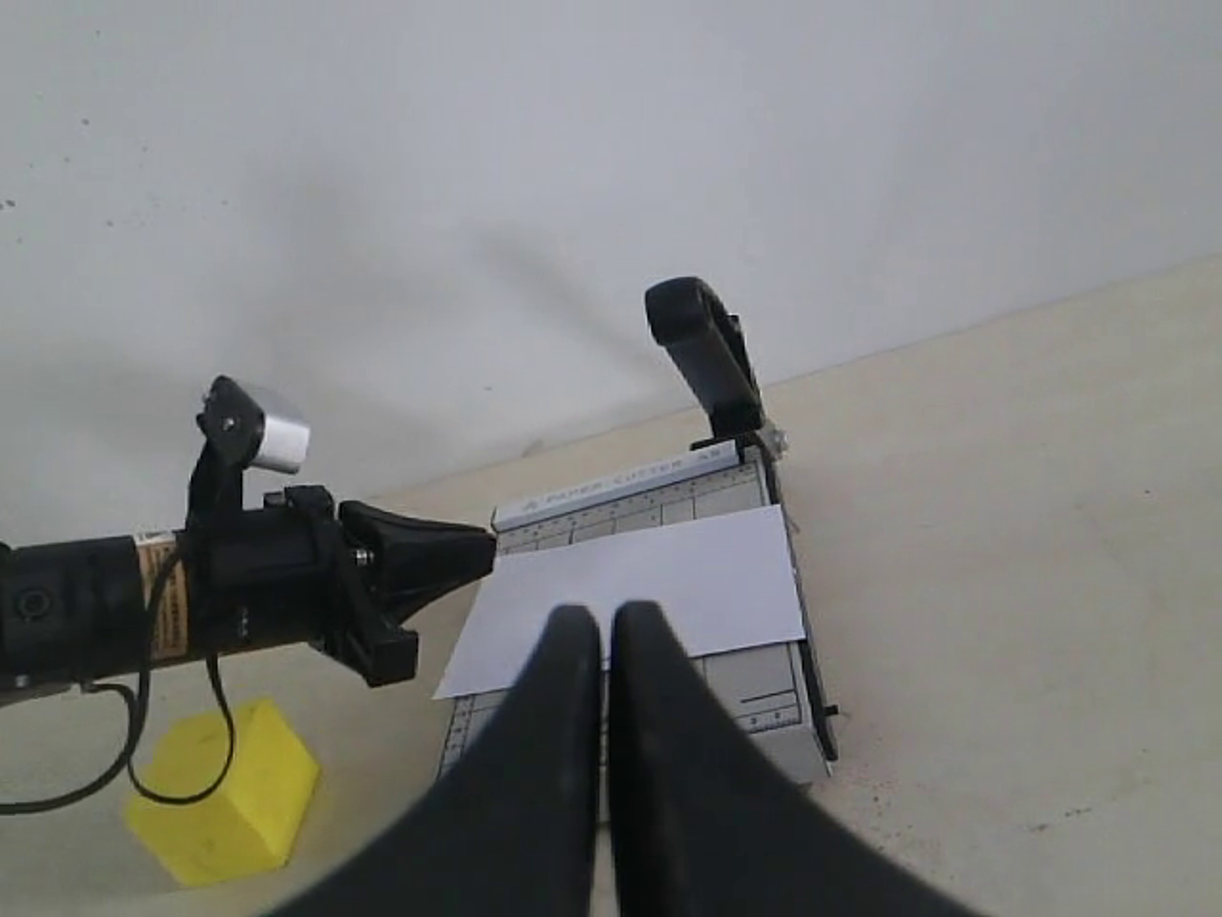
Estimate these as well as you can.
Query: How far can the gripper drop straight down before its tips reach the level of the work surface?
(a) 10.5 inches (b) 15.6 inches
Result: (a)
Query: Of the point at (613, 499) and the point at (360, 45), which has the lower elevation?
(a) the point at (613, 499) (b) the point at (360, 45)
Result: (a)
